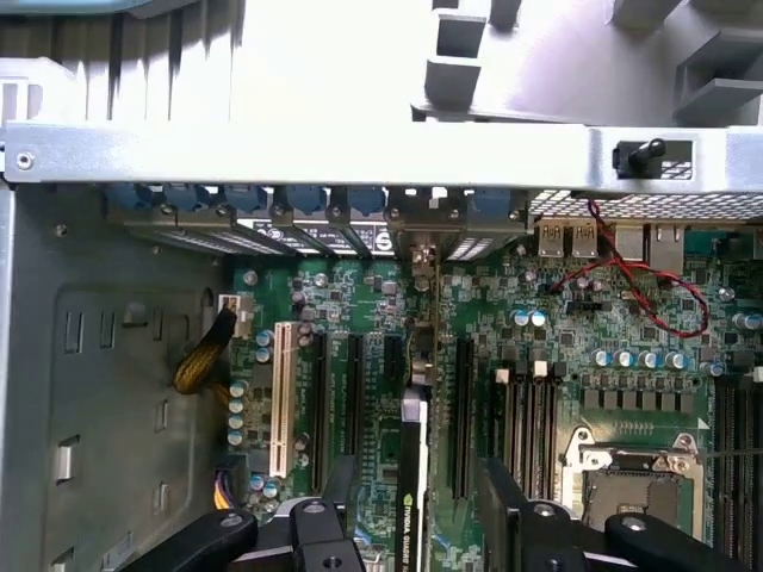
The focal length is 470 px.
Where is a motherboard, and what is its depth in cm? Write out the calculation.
Position in the image: (366, 360)
Edge pixels: (228, 415), (745, 395)
Span in pixels = √((745 - 228)² + (415 - 395)²) = 517 px
Real span ≈ 29.0 cm
Depth = focal length · real span / span in pixels = 470 · 29.0 / 517 = 26.4 cm
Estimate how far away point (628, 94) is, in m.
0.281
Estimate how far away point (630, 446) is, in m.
0.261
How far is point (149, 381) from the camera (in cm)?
20.6
